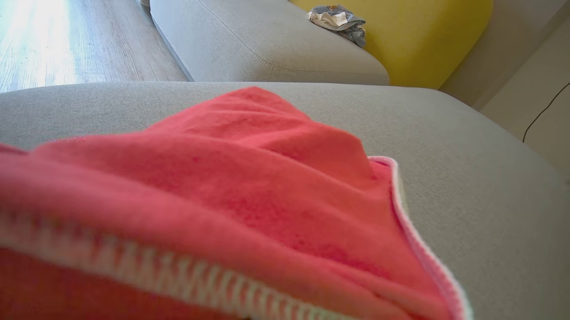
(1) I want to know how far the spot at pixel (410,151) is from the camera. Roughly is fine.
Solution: 287 millimetres.
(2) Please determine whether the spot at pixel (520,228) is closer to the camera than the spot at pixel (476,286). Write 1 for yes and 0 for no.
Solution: 0
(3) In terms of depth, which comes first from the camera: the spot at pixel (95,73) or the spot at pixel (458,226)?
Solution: The spot at pixel (458,226).
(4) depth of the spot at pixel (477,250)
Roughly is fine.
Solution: 194 millimetres.
